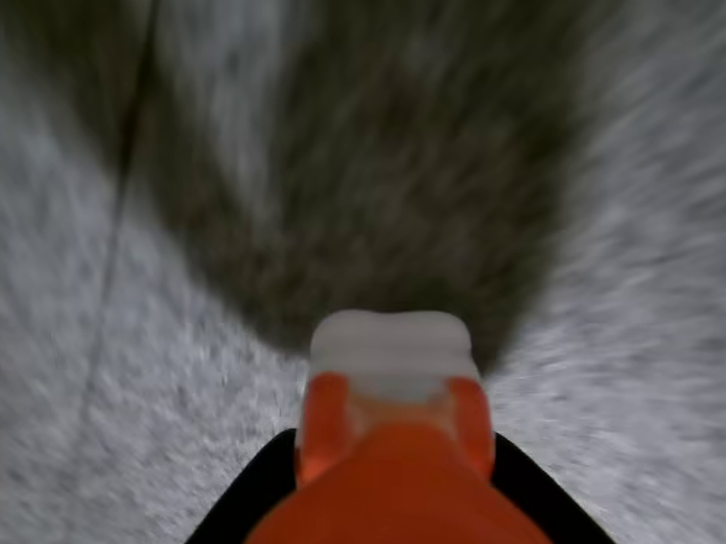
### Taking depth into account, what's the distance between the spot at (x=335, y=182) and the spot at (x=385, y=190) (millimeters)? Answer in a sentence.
I'd say 14 mm.

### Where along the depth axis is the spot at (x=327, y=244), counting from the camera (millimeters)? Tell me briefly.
Roughly 109 mm from the viewpoint.

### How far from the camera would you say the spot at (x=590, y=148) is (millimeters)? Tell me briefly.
93 mm or so.

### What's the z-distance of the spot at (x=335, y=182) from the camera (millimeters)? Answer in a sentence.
I'd estimate 102 mm.

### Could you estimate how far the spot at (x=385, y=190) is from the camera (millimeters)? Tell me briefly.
101 mm, roughly.

